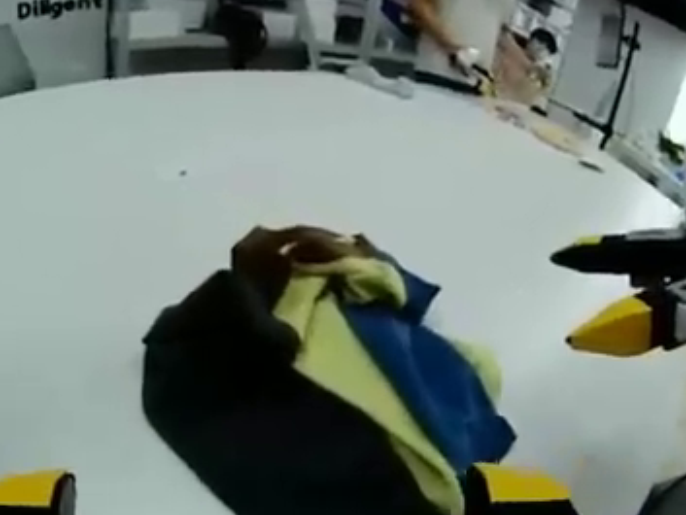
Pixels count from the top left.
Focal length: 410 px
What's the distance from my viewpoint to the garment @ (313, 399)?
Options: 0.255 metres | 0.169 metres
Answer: 0.255 metres
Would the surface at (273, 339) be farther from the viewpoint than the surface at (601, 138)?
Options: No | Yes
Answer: No
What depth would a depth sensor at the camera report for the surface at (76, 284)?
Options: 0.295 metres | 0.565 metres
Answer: 0.295 metres
